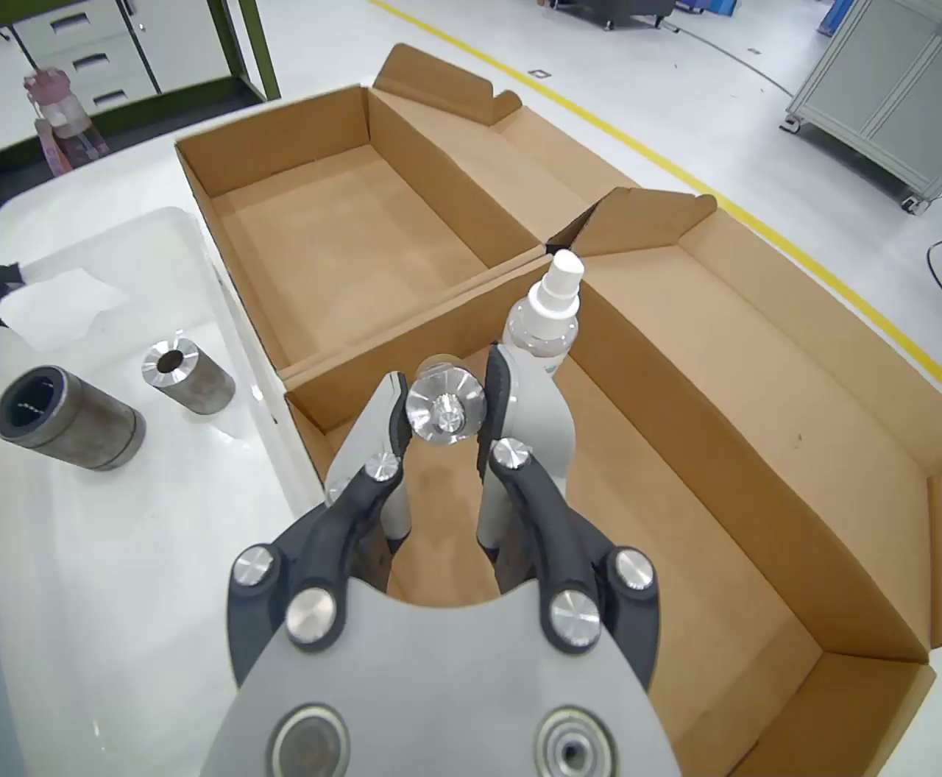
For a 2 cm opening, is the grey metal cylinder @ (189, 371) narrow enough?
No
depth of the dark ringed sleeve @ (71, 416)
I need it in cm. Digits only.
20.5
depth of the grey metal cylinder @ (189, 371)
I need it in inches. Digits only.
9.1
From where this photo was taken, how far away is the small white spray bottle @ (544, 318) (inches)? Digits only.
7.0
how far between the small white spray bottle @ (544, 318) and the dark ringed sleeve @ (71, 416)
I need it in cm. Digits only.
28.6
